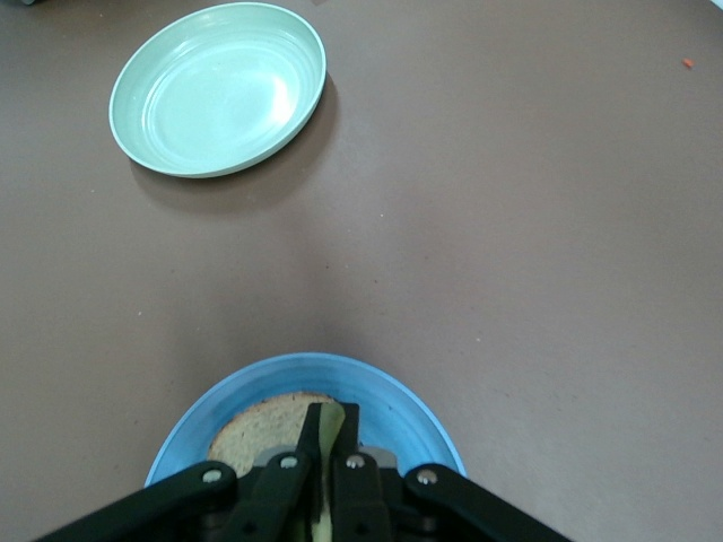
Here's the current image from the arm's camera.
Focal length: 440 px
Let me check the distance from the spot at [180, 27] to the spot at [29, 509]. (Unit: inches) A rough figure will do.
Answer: 16 inches
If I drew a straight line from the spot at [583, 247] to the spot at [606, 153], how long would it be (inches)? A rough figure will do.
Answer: 3 inches
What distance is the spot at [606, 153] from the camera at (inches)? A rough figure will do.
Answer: 13 inches
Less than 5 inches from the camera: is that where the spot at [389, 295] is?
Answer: no
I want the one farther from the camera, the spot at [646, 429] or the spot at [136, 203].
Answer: the spot at [136, 203]
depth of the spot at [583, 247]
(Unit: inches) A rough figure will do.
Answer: 12 inches
